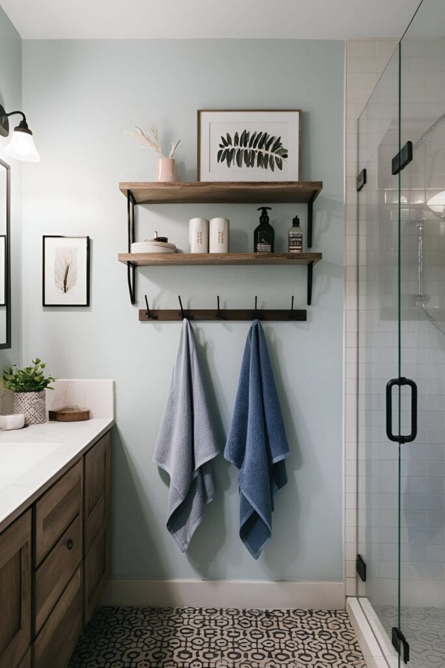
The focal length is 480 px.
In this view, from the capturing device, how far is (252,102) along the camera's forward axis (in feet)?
7.04

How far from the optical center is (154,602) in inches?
85.4

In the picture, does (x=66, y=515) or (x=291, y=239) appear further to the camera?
(x=291, y=239)

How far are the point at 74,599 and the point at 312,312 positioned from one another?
144 cm

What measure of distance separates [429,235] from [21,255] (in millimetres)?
1688

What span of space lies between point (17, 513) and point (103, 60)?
6.27ft

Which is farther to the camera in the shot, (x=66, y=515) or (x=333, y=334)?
(x=333, y=334)

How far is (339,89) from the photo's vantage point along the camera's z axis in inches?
84.2

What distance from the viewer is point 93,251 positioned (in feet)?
7.13

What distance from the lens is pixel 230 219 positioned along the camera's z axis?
2158 millimetres

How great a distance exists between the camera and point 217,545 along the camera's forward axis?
2.18 meters

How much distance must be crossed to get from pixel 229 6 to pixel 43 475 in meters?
1.87

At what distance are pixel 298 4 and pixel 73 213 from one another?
1.26m

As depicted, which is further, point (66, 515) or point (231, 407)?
point (231, 407)

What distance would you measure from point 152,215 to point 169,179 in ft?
0.69

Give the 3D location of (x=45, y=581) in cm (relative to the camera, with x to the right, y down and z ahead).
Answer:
(-49, 69, 134)

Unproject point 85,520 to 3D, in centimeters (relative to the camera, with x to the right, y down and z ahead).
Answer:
(-50, 67, 175)

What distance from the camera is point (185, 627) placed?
202 cm

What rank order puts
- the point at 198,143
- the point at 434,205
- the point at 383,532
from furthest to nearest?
1. the point at 198,143
2. the point at 383,532
3. the point at 434,205

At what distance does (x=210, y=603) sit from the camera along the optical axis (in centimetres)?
216

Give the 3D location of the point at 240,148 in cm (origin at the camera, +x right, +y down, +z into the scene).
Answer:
(8, -81, 213)

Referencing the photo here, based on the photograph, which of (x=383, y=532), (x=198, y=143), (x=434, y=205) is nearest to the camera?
(x=434, y=205)

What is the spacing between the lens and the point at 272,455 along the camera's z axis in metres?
2.05
